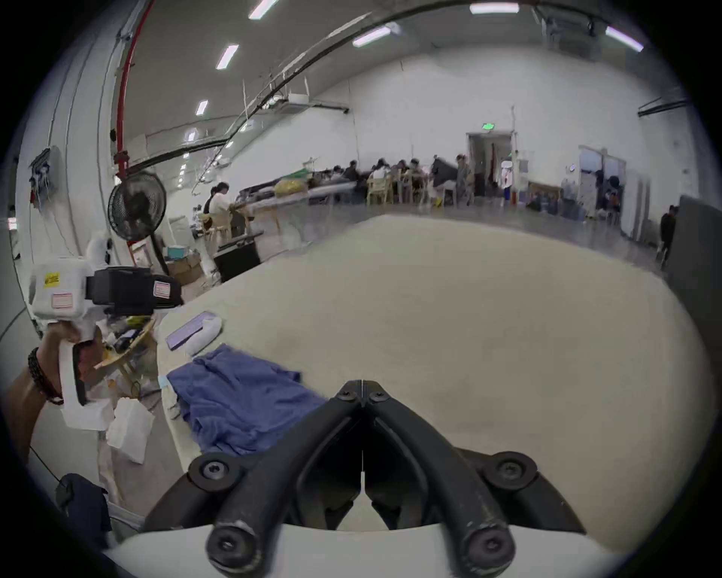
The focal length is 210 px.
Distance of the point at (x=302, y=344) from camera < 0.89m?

yep

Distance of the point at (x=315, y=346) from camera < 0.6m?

yep

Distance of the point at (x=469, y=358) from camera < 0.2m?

nope

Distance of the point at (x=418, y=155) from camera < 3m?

nope

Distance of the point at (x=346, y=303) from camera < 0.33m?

nope

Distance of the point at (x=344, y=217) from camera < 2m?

nope

